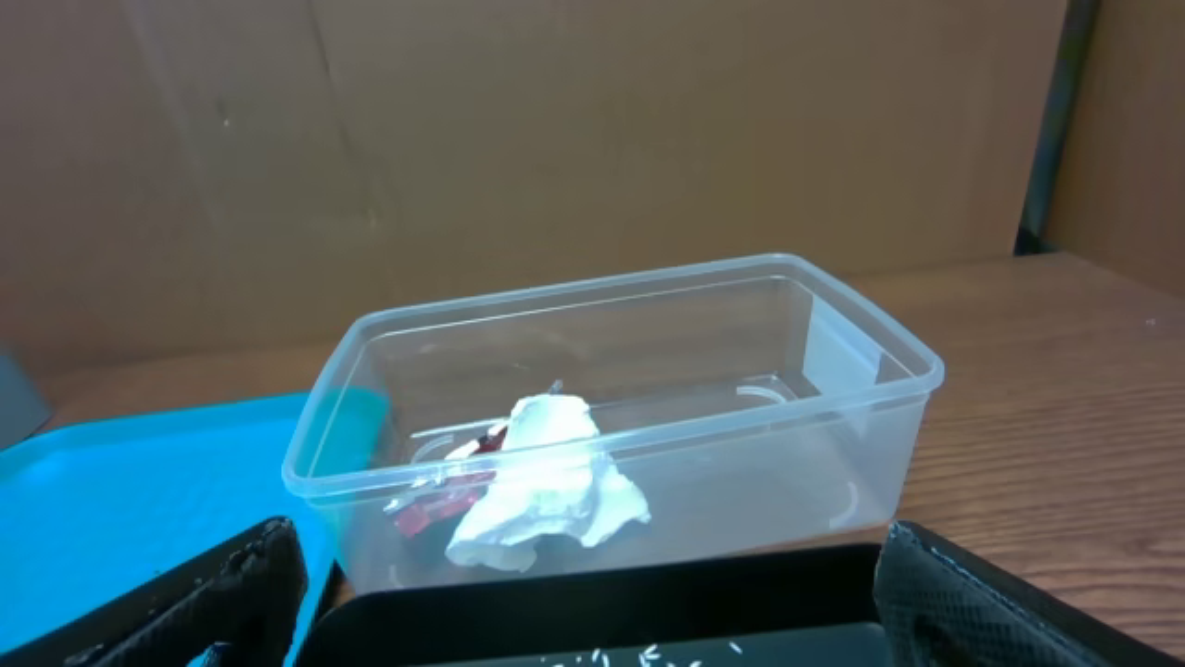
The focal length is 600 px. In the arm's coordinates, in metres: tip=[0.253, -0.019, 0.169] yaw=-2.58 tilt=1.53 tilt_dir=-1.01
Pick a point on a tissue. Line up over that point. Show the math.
Tissue: pixel (547, 484)
Going straight down, the gripper lands: below the image
Error right in the image ≈ -0.030 m
Error up in the image ≈ 0.148 m
Image right, in the arm's axes = (cos(yaw), sin(yaw)) = (cos(-2.58), sin(-2.58)) = (-0.846, -0.533)
Image up, in the arm's axes = (-sin(yaw), cos(yaw)) = (0.533, -0.846)
Move = error right × image right + error up × image up = -0.030 × (-0.846, -0.533) + 0.148 × (0.533, -0.846) = (0.104, -0.109) m
New position = tip + move = (0.253, -0.019) + (0.104, -0.109) = (0.357, -0.128) m
Length of the move = √(0.104² + (-0.109)²) = 0.151 m
Lined up already (within 0.02 m)? 0.151 ≥ 0.02, so no
